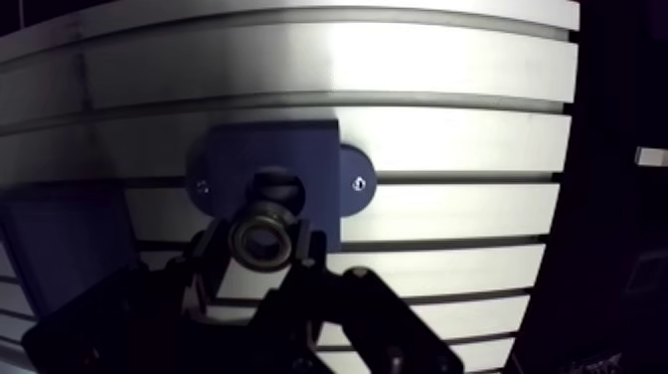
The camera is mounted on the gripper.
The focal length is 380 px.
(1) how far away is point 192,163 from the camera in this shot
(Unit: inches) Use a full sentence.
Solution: The distance from the camera to point 192,163 is 8.8 in.
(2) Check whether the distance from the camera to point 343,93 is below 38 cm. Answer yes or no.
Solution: Yes
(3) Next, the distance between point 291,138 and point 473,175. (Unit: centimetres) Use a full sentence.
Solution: The distance separating point 291,138 and point 473,175 is roughly 12.5 cm.
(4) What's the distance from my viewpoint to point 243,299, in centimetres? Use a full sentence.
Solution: The distance between the lens and point 243,299 is 28.5 cm.
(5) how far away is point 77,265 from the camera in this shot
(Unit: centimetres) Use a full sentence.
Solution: In camera coordinates, point 77,265 has a depth of 25.9 cm.
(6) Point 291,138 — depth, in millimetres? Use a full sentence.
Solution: In camera coordinates, point 291,138 has a depth of 202 mm.
